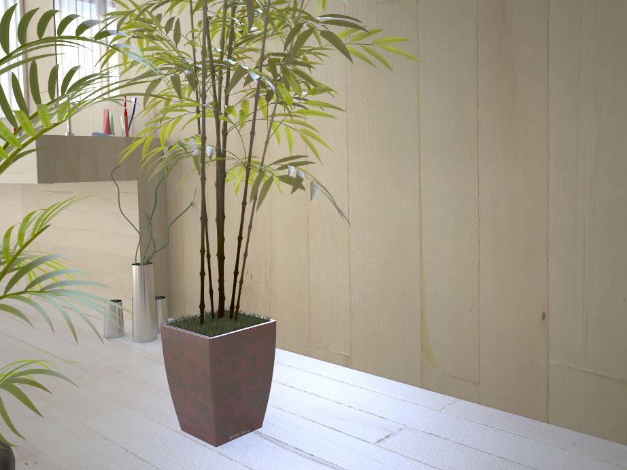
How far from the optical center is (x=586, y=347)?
141cm

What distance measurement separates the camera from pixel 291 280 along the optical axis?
2085mm

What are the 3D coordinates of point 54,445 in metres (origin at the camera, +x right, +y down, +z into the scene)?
(-0.61, 0.49, 1.45)

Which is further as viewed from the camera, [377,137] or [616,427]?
[377,137]

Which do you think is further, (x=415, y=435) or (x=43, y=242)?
(x=43, y=242)

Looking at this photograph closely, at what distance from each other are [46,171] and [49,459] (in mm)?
1165

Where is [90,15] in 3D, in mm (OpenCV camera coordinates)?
(-1089, -1072, 2899)

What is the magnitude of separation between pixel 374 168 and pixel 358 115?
0.17m

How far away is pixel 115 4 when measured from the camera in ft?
8.92

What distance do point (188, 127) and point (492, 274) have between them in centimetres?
140

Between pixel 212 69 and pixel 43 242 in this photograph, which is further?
pixel 43 242

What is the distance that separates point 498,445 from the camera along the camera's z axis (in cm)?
138

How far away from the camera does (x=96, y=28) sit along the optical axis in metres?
2.86

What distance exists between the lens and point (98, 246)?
9.00ft

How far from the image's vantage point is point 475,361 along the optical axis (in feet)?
5.31

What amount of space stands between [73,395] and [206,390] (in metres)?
0.59

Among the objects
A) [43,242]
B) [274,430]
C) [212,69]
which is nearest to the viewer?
[212,69]

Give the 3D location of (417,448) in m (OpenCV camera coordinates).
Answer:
(0.23, 0.48, 1.38)

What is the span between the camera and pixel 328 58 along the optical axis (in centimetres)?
187

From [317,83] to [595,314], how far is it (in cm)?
84

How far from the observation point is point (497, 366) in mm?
1577

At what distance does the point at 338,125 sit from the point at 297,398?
0.82 m

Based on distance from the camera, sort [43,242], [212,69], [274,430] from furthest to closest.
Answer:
[43,242]
[274,430]
[212,69]
